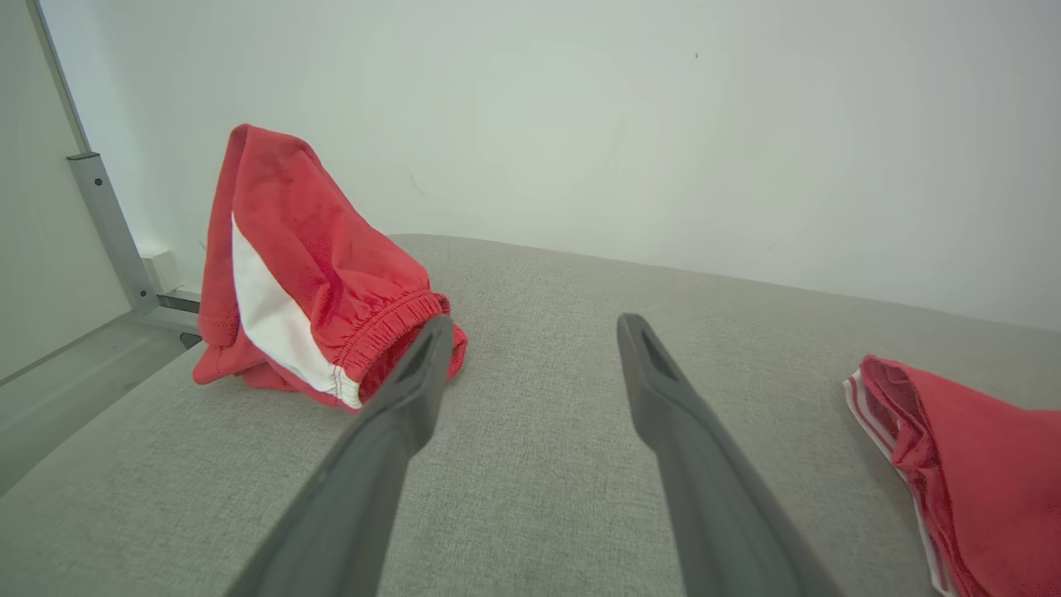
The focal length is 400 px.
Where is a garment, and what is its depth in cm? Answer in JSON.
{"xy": [322, 301], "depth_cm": 23.2}
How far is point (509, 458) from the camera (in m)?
0.231
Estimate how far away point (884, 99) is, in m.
0.511
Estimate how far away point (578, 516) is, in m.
0.207
